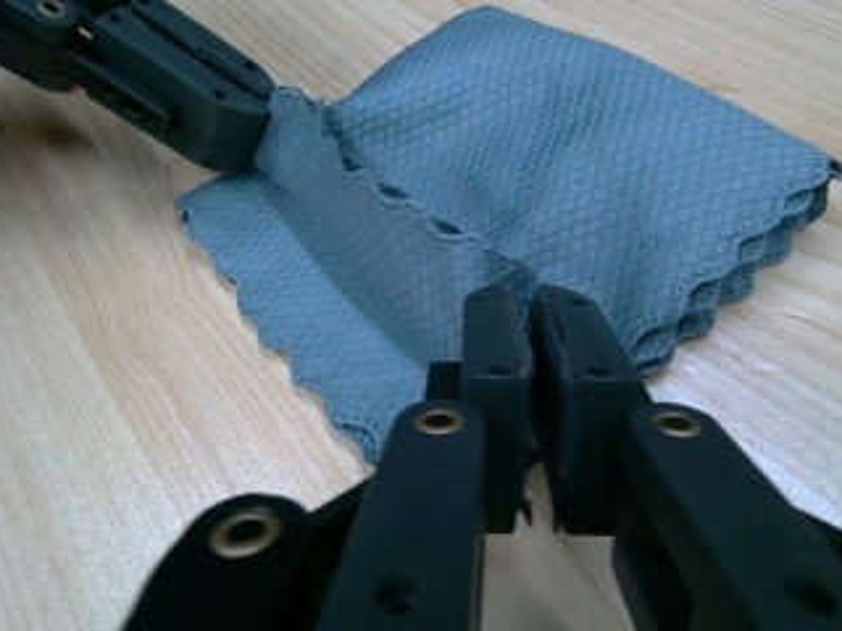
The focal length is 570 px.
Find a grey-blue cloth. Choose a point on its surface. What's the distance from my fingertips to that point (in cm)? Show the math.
Where the fingertips would meet: pixel (523, 348), depth ≈ 11.2 cm
Grey-blue cloth: pixel (522, 164), depth ≈ 13.4 cm
Forward = object depth - fingertip depth = 13.4 - 11.2 = 2.2 cm
Right of the fingertips ≈ 0.2 cm
Down from the fingertips ≈ -4.2 cm
Distance = √(forward² + right² + down²) = √(2.2² + 0.2² + (-4.2)²) = 4.7 cm
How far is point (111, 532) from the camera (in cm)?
11.5
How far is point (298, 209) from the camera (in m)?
0.137
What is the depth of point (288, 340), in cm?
12.2
